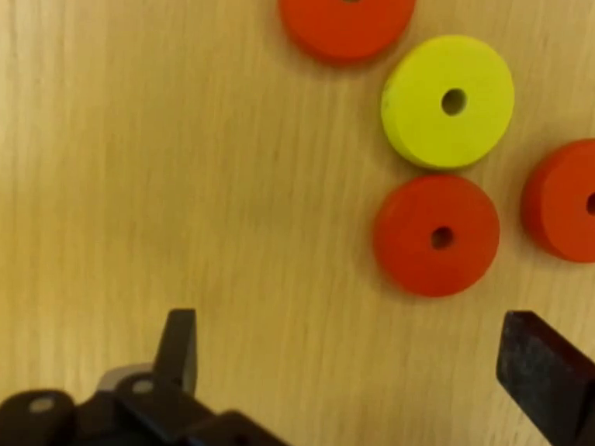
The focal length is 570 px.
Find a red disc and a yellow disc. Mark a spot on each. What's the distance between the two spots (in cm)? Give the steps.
Red disc: pixel (590, 191), depth ≈ 16.6 cm
Yellow disc: pixel (448, 94), depth ≈ 16.1 cm
Difference in the image plane ≈ 5.1 cm
Depth difference = 16.6 - 16.1 = 0.5 cm
Total distance = √(difference in the image plane² + depth difference²) = √(5.1² + 0.5²) = 5.1 cm
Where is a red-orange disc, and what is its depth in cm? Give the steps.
Position in the image: (435, 235)
Edges: (373, 236), (499, 236)
Size in the image = 499 - 373 = 126 px
True size ≈ 3.7 cm
Depth = focal length × true size / size in the image = 570 × 3.7 / 126 = 16.7 cm
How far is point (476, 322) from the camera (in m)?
0.19
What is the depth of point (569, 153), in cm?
16.4
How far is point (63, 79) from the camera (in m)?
0.16
